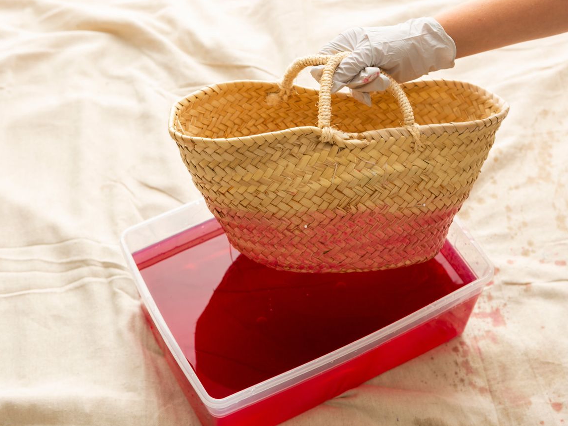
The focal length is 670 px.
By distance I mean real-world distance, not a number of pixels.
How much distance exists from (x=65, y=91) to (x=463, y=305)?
0.94 metres

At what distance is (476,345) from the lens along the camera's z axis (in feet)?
3.49

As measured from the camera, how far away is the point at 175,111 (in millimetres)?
871

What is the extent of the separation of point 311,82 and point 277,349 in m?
0.73

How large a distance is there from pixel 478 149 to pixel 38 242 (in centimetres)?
76

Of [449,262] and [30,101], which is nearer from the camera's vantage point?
[449,262]

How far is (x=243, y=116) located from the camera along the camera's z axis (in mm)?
983

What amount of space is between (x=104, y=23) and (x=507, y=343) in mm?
1100

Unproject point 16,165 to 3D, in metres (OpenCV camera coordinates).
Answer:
(-0.51, -0.09, 1.31)

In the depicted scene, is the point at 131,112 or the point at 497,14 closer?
the point at 497,14

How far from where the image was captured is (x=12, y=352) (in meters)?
1.04

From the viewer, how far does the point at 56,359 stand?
1037mm

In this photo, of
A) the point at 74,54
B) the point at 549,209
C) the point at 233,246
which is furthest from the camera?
the point at 74,54

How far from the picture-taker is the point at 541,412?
0.98 metres

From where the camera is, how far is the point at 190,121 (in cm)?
91

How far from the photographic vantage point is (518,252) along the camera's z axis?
47.0 inches

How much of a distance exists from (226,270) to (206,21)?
2.54 feet

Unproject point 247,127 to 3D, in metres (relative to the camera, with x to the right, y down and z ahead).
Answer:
(-0.05, -0.12, 0.99)

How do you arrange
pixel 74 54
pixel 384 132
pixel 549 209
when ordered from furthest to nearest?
pixel 74 54
pixel 549 209
pixel 384 132

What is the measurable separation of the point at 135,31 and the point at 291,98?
677 millimetres

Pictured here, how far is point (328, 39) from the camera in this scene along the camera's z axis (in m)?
1.56

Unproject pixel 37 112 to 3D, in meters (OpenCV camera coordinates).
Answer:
(-0.50, -0.20, 1.38)

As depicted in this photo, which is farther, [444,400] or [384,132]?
[444,400]
